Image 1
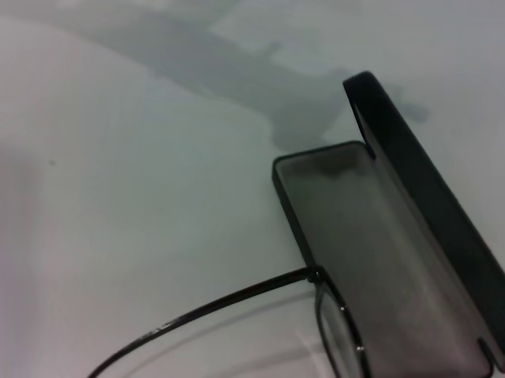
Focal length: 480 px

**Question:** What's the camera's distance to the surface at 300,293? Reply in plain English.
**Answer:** About 0.275m from the camera.

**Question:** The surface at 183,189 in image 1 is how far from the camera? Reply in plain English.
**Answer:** The camera is 0.302m from the surface at 183,189 in image 1.

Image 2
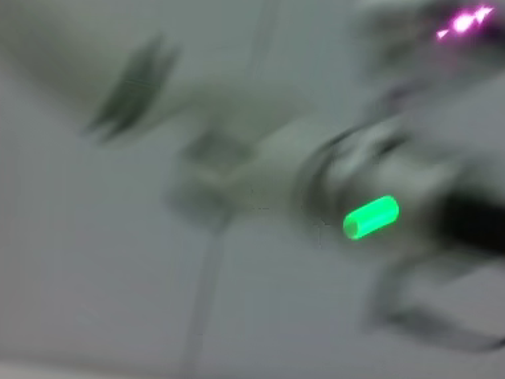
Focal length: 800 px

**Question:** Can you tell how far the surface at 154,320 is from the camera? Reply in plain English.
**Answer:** The camera is 0.799m from the surface at 154,320.

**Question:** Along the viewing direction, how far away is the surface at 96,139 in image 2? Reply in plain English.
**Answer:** About 0.761m.

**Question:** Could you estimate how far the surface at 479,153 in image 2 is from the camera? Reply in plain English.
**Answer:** It's 0.838m away.

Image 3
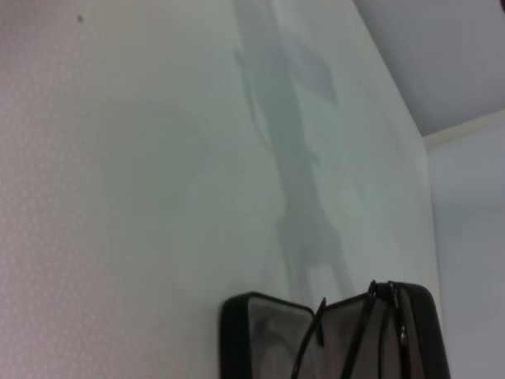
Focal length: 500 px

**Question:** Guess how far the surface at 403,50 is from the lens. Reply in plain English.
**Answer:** The surface at 403,50 sits about 0.629m away.

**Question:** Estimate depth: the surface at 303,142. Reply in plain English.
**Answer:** Somewhere near 0.352m.

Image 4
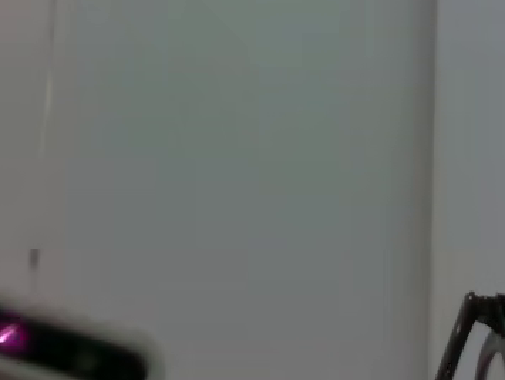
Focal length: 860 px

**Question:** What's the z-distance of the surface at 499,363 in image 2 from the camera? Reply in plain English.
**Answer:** Its depth is about 0.874m.

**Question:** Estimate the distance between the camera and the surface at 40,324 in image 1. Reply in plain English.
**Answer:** Roughly 0.255m.

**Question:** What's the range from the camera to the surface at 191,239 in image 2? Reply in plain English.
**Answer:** 0.794m or so.

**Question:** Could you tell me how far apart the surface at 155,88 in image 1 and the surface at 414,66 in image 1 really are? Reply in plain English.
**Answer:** 0.201m or so.

